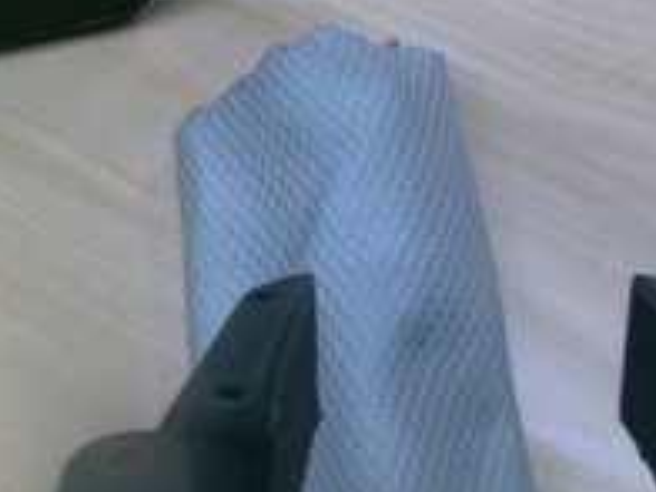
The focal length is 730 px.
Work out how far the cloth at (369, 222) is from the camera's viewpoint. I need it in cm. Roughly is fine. 15 centimetres
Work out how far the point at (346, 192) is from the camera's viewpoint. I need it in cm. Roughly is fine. 16 centimetres
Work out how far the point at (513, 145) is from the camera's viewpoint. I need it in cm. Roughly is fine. 18 centimetres
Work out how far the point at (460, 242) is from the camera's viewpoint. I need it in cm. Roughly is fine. 16 centimetres
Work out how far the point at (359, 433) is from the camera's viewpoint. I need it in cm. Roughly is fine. 14 centimetres
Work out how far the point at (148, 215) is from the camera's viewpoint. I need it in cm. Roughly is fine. 18 centimetres
